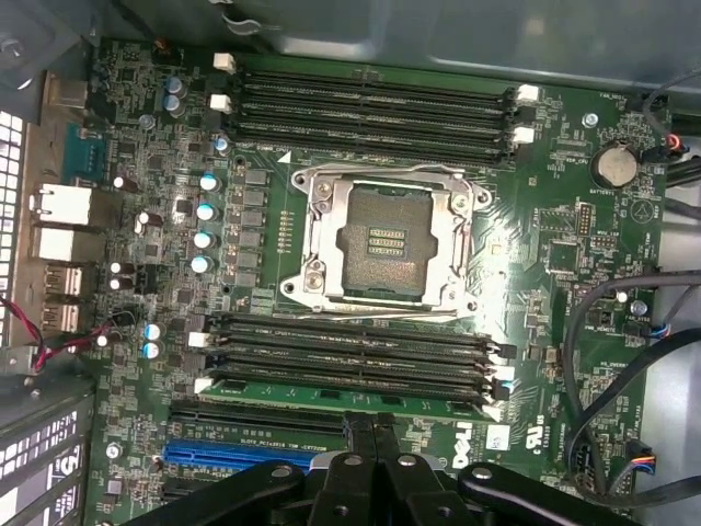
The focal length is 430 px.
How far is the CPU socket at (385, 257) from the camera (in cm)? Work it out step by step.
Actual span ≈ 7.4 cm
Endpoints: (384, 313), (387, 169)
Apparent span = √((387 − 384)² + (313 − 169)²) = 144 px
Depth = focal length × actual span / apparent span = 430 × 7.4 / 144 = 22.1 cm
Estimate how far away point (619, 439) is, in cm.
22.4
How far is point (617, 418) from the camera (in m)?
0.23
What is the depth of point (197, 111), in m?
0.22
